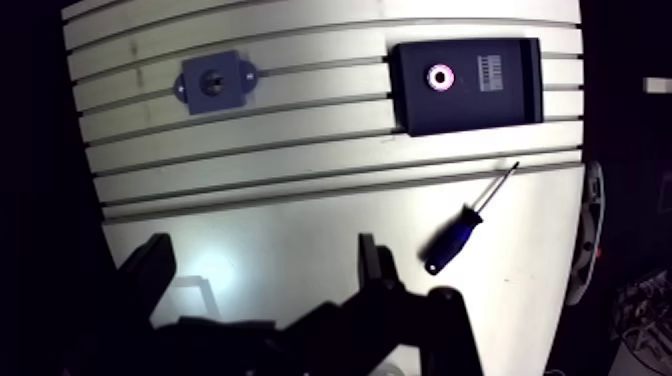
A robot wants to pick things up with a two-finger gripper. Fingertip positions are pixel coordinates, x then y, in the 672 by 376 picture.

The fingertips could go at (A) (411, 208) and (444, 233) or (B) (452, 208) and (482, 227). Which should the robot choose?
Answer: B

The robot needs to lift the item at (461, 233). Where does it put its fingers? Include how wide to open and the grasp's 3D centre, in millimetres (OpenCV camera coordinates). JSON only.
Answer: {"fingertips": [[442, 217], [467, 248]], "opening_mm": 69, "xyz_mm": [185, 52, 554]}

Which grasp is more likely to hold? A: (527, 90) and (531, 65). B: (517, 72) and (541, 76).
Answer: B

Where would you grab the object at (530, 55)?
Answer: [[513, 81], [545, 76]]

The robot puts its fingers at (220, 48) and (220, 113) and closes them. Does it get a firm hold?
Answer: Yes

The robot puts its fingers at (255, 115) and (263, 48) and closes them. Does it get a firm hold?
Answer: No

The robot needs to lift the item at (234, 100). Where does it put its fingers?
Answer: [[209, 50], [219, 115]]

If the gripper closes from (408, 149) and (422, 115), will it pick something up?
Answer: Yes

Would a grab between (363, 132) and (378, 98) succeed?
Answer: No

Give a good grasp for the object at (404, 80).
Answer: [[391, 116], [417, 97]]

